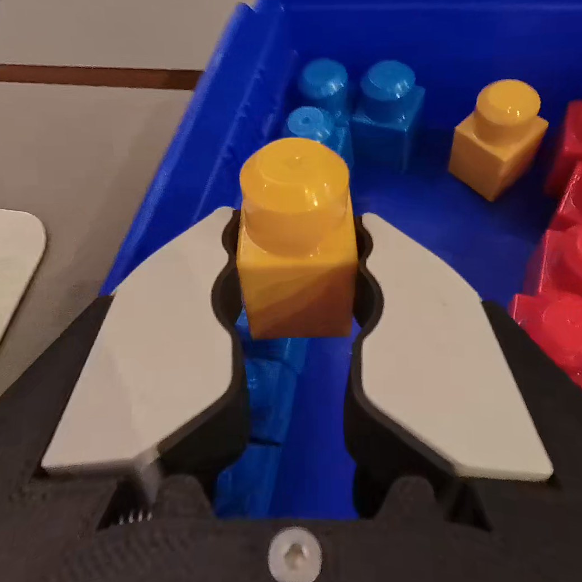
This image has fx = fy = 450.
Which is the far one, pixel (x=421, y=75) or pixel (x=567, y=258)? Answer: Pixel (x=421, y=75)
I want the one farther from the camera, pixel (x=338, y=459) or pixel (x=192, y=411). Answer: Pixel (x=338, y=459)
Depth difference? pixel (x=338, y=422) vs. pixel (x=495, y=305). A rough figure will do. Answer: 13 cm
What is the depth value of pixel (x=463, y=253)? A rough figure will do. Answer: 23 cm
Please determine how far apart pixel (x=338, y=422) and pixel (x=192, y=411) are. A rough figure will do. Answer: 16 cm
